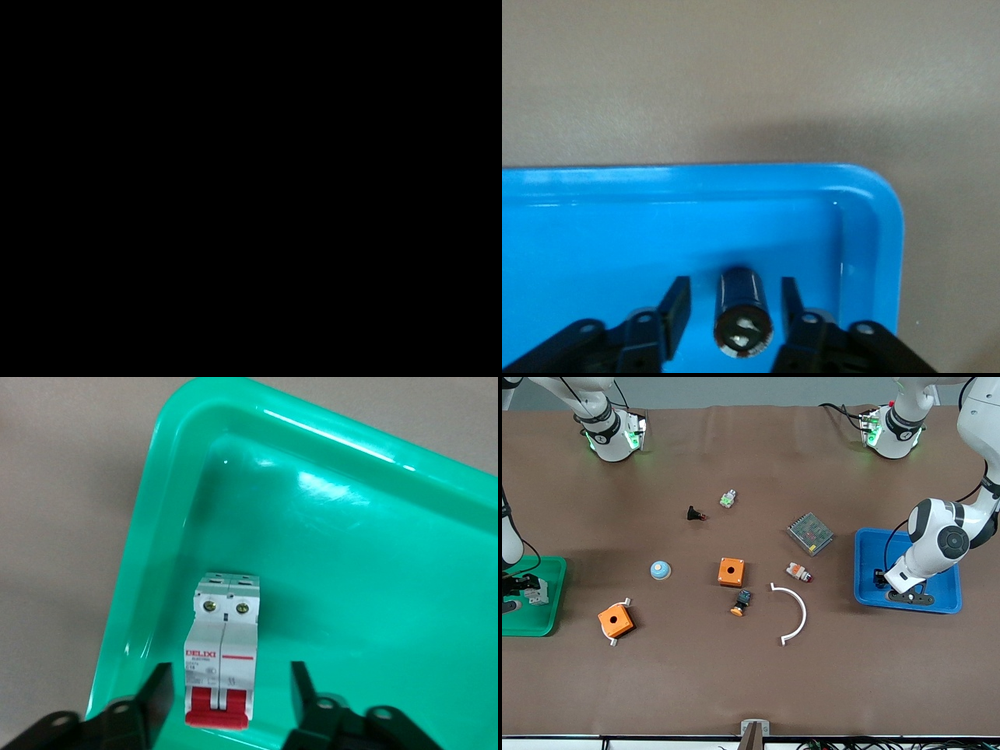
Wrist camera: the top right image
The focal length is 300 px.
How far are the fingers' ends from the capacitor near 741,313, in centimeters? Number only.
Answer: 1.9
